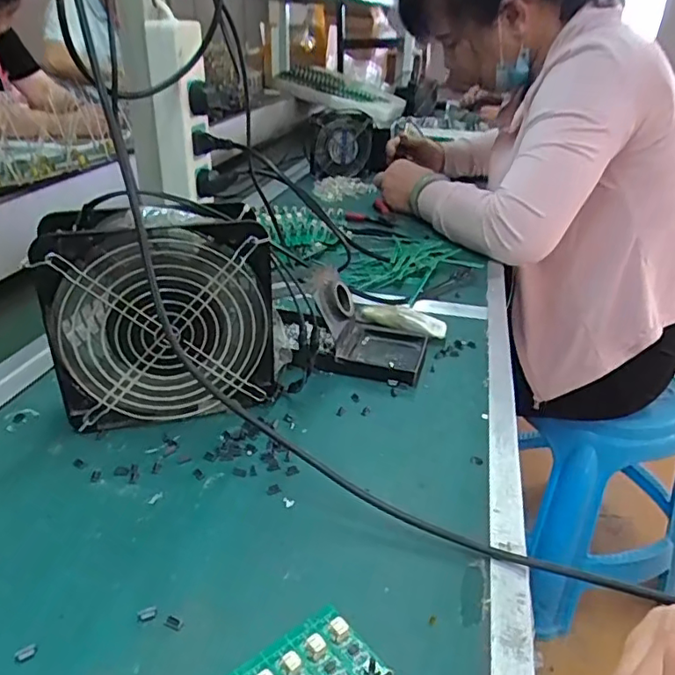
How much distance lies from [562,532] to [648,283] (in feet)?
1.587

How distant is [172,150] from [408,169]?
0.448m

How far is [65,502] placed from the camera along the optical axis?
1.182 ft

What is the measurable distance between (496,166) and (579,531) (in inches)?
26.25

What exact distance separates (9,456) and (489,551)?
324 mm

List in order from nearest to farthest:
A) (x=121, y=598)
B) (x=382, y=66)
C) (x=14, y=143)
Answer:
1. (x=121, y=598)
2. (x=14, y=143)
3. (x=382, y=66)

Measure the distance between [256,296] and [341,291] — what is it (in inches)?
4.44

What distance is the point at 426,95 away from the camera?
188.4cm

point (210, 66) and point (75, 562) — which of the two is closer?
point (75, 562)

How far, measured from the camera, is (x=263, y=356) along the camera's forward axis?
1.437ft

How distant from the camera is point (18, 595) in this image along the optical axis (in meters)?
0.302

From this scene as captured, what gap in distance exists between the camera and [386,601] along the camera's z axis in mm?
304

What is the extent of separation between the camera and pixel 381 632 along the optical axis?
286 millimetres

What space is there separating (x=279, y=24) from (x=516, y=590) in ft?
7.315

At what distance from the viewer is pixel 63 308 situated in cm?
37.3

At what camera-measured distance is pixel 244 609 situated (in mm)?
295

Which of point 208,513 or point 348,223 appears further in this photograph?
point 348,223

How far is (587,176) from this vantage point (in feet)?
2.438

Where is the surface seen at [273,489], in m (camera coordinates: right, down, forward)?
(-0.042, 0.099, 0.374)

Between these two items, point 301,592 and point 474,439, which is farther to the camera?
point 474,439

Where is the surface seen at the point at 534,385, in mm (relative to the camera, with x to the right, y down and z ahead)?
(309, 75, 895)

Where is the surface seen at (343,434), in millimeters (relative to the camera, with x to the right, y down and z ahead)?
(4, 72, 424)

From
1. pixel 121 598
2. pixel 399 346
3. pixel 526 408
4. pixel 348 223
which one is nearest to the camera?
pixel 121 598
